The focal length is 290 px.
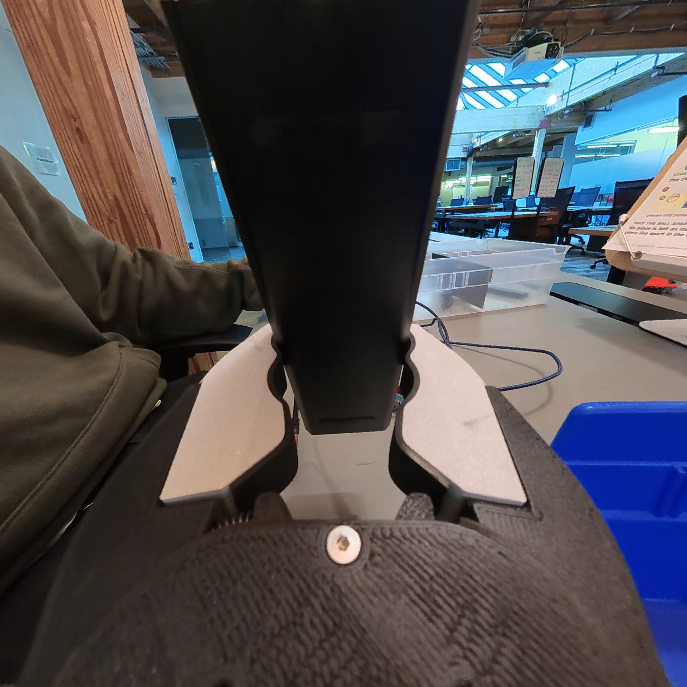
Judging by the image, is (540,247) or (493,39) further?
(493,39)

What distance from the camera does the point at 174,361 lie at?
514mm

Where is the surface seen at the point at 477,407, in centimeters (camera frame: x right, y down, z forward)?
(3.8, 1.8, 8.3)

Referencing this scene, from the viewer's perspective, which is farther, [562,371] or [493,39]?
[493,39]

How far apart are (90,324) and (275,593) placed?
0.346 meters

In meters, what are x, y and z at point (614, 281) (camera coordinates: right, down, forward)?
(1.961, -0.452, 2.089)

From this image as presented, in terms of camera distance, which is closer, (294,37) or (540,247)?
(294,37)

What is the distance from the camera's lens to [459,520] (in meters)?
0.064

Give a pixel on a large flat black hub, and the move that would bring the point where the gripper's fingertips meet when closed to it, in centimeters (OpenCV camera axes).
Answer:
(327, 208), offset (-0.4, -2.5, -7.5)

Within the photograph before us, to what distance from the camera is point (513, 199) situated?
2.599 meters

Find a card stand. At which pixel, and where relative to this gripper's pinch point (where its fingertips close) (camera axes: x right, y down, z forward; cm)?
(658,223), offset (39.0, -14.2, 21.3)

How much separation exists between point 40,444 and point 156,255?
0.315 m

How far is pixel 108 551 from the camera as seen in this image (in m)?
0.052

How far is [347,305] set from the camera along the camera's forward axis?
92 millimetres

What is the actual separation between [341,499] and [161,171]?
1.023 metres

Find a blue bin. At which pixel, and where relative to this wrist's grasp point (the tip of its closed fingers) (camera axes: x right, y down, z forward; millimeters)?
(628,494), offset (117, 70, -26)

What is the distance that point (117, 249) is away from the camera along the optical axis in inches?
15.47

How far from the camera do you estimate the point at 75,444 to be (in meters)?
0.213

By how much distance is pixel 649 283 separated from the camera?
2.712m

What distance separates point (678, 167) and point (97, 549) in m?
0.616
